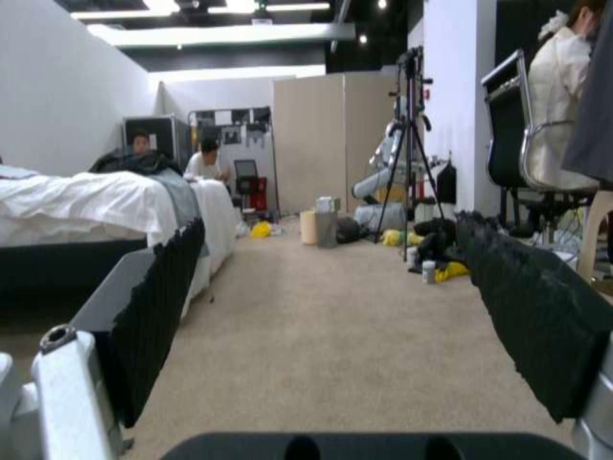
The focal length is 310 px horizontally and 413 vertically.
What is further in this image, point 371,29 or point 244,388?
point 371,29

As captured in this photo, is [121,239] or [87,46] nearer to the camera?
[121,239]

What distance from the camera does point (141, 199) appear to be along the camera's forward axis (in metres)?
1.414

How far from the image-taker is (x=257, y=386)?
1.029m

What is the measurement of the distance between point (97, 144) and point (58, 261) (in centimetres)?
358.5

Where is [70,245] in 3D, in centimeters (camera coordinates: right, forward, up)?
(-108.8, 142.1, -5.4)

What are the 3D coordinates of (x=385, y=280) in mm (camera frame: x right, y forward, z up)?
(506, 2007, -245)

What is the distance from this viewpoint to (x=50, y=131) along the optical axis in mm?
3498

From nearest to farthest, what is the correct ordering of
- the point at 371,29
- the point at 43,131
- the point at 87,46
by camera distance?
the point at 43,131
the point at 87,46
the point at 371,29

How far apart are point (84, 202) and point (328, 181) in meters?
4.495

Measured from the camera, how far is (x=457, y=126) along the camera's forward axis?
3552 millimetres

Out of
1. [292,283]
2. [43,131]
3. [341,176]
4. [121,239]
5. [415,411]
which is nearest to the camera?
[415,411]

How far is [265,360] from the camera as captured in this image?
117.7 cm

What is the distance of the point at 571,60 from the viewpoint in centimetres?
140.5

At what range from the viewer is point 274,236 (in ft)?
12.491

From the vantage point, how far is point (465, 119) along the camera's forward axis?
3.391m

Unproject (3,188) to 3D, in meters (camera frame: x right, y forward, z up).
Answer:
(-1.399, 1.429, 0.140)

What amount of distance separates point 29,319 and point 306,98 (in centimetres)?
456.1

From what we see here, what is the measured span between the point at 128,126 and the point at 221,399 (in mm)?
5081

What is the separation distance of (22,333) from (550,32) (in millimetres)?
2879

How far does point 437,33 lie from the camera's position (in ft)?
13.083

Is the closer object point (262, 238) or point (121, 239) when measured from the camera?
point (121, 239)

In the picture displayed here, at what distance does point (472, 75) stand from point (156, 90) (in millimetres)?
5977
